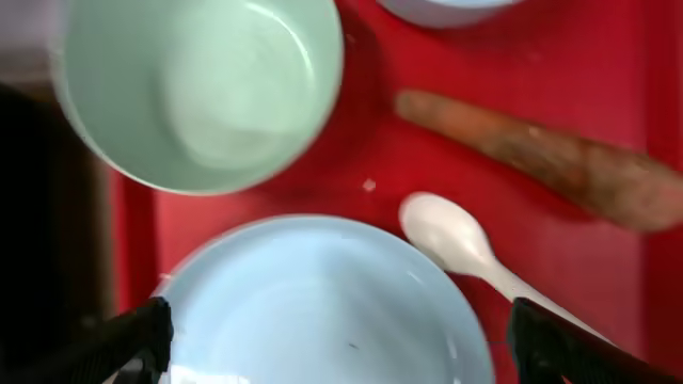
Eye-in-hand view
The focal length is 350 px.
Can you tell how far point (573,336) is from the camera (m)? 0.070 m
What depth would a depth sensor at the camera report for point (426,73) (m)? 0.190 m
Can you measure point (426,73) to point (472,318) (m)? 0.131 m
